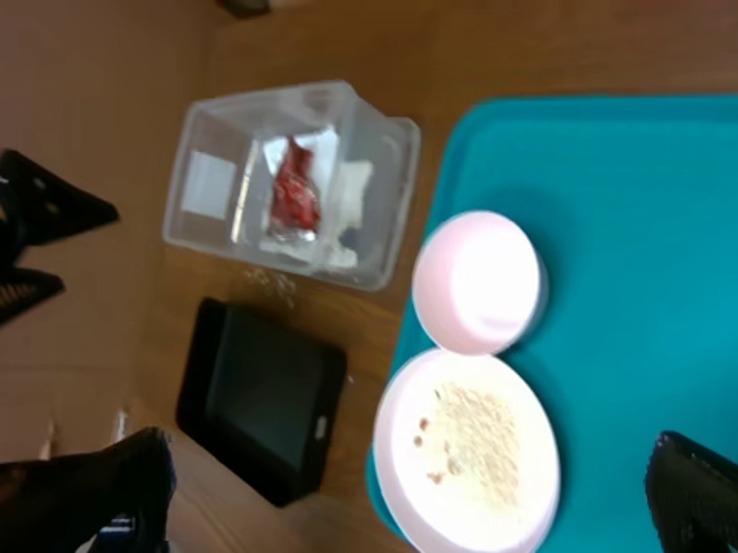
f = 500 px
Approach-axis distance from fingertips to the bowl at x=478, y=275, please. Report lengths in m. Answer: 0.330 m
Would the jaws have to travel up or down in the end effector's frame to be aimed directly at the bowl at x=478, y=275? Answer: down
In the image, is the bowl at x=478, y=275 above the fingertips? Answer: yes
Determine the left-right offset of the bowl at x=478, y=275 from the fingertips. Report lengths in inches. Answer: right: 2.4 in
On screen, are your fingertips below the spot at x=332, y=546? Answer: no
